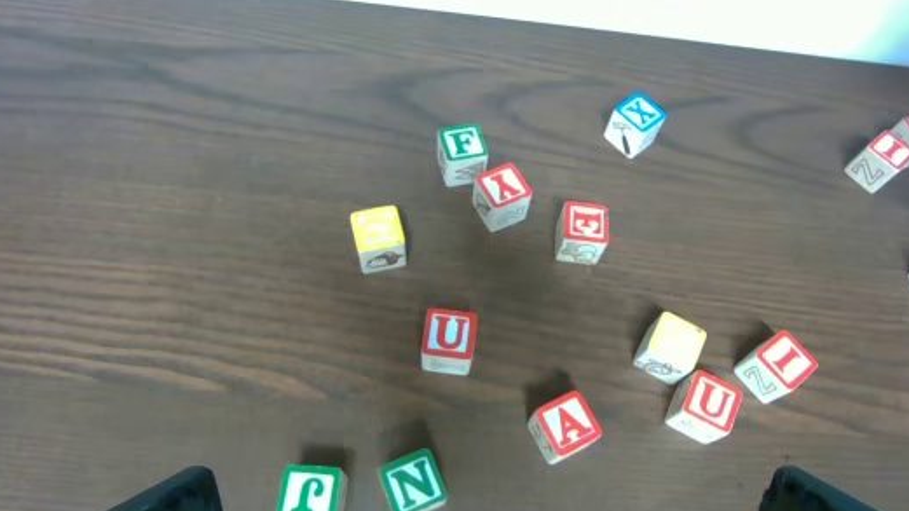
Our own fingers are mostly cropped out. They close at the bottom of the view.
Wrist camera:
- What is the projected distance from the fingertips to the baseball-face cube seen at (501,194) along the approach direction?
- 30.2 centimeters
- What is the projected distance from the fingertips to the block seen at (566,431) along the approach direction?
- 18.2 centimeters
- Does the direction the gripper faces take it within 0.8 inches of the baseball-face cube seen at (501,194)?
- no
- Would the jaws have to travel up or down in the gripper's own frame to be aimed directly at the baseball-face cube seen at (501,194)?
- down
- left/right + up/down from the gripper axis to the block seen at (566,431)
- right by 4.4 centimeters, down by 13.3 centimeters
